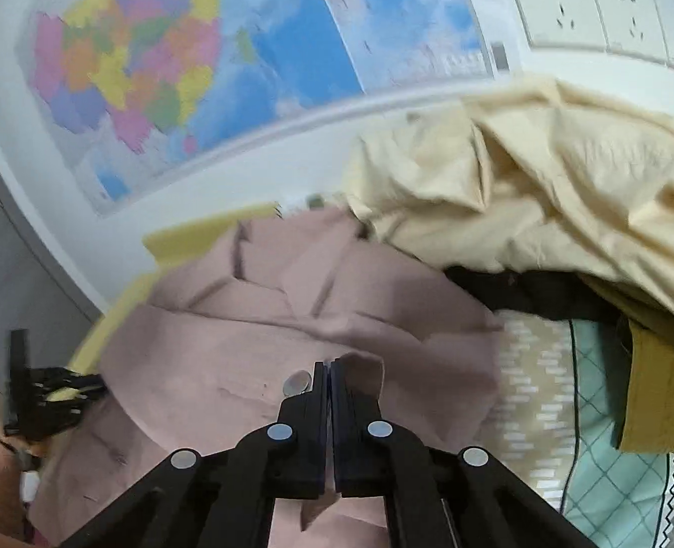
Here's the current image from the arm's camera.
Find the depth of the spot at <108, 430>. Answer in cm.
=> It's 23.7cm away.
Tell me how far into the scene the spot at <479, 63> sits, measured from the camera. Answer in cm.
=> That's 25.1cm.
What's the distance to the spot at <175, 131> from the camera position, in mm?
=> The spot at <175, 131> sits about 430mm away.
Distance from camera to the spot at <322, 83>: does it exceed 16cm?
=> yes
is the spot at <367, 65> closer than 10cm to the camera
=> no
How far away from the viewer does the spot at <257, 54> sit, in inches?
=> Somewhere near 12.5in.
